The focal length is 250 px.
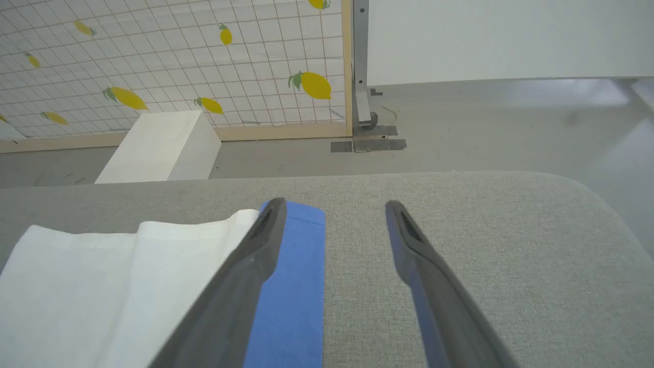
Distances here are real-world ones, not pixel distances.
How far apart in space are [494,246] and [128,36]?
87.9 cm

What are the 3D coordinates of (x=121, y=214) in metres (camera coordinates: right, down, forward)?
(-0.261, 0.039, 0.313)

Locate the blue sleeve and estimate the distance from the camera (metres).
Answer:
(297,285), 0.229 metres

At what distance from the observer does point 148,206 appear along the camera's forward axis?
0.32 meters

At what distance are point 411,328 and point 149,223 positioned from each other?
282 millimetres

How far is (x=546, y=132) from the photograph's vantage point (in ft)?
2.66

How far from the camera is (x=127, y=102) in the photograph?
0.79 m

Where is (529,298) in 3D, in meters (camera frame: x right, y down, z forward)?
(0.181, 0.103, 0.221)

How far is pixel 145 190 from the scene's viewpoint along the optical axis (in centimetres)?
34.3

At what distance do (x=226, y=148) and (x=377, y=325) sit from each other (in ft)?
2.75

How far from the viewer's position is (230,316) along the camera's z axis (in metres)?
0.06

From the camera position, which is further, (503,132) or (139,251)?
(503,132)

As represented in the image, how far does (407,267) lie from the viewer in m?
0.08

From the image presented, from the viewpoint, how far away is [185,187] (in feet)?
1.12

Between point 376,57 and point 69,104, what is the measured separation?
1.02 metres

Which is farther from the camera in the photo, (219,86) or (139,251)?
(219,86)

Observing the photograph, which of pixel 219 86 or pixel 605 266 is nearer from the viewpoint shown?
pixel 605 266

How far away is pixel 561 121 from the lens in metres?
0.84
